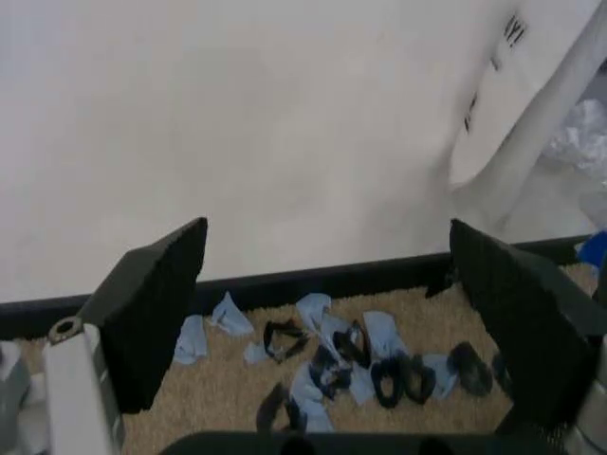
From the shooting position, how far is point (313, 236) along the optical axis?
0.42 meters

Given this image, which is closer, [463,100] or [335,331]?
[463,100]

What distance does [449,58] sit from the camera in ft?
1.07

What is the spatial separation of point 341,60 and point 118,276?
27.4 cm

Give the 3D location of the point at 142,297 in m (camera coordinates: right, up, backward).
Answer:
(-0.043, -0.014, -0.084)

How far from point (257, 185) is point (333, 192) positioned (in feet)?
0.31

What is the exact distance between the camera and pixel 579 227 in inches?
20.79

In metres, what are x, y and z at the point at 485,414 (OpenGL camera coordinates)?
(0.240, -0.184, -0.404)

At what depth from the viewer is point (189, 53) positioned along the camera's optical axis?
0.912ft

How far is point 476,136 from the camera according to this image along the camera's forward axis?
12.60 inches

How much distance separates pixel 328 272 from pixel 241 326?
0.14 metres

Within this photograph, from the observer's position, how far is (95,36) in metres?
0.26

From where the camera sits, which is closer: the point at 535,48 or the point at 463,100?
the point at 535,48

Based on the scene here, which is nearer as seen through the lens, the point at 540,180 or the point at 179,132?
the point at 179,132

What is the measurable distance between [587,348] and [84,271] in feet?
1.50

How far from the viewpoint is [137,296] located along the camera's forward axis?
0.08 meters

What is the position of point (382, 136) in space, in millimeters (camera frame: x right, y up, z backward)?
(94, 81, -361)

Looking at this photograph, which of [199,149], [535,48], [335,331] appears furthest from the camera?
[335,331]

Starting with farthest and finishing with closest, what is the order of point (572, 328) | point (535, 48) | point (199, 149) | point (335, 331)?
point (335, 331), point (199, 149), point (535, 48), point (572, 328)

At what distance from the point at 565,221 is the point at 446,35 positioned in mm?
378

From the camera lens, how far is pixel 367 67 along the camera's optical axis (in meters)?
0.32

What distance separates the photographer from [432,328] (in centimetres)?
47.2

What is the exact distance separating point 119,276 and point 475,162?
32.2cm
